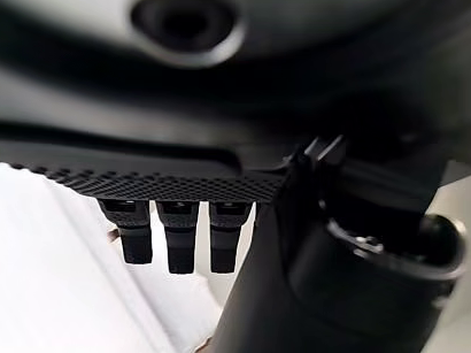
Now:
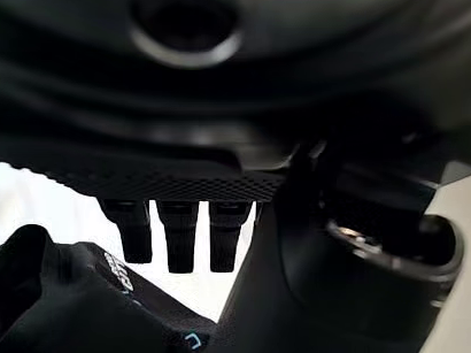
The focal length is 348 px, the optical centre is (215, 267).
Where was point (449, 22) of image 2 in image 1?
on the gripper
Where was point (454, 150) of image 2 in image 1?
on the gripper
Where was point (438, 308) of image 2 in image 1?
on the gripper
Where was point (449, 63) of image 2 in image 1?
on the gripper
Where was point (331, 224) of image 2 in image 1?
on the gripper
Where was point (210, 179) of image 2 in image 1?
on the gripper
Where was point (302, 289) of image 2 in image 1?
on the gripper
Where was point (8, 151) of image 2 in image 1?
on the gripper
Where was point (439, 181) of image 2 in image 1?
on the gripper
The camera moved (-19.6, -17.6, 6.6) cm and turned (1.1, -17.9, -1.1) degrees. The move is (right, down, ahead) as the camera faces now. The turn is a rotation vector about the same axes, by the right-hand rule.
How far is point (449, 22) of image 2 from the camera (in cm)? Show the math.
Same point in image 1: it moves with the camera, so can't triangulate
Depth by eye ≈ 3.9 cm
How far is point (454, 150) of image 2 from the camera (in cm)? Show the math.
Same point in image 1: it moves with the camera, so can't triangulate
Depth by eye ≈ 5.5 cm
